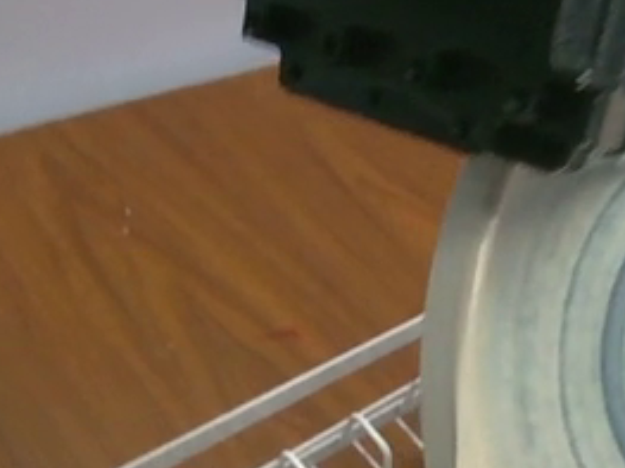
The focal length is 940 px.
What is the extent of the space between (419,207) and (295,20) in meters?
0.491

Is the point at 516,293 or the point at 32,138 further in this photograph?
the point at 32,138

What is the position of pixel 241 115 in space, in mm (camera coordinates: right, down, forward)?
(-49, -83, 705)

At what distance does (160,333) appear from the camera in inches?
21.21

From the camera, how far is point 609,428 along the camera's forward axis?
0.687 ft

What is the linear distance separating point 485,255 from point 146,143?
0.510m

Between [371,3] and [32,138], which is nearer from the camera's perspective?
[371,3]

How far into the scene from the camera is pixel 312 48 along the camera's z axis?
17.0 cm

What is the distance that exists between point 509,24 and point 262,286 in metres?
0.449

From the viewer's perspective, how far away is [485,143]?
152mm

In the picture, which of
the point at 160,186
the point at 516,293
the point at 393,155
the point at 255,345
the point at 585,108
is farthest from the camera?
the point at 393,155

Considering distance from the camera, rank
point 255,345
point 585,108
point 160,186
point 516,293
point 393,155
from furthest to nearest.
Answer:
point 393,155
point 160,186
point 255,345
point 516,293
point 585,108

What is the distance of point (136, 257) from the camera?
582mm

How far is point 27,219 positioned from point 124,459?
0.186 meters

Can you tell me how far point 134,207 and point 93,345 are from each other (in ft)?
0.385

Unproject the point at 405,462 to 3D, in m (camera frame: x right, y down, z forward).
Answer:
(0.049, 0.122, 0.490)

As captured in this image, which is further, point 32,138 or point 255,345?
point 32,138

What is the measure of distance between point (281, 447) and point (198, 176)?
0.223m

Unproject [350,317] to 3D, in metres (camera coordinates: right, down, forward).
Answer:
(0.023, 0.050, 0.568)

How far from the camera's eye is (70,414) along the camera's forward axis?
0.490 m

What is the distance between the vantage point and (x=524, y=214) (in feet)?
0.610

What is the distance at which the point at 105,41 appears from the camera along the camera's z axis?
0.698 metres

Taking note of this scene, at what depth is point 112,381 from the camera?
50.9 centimetres
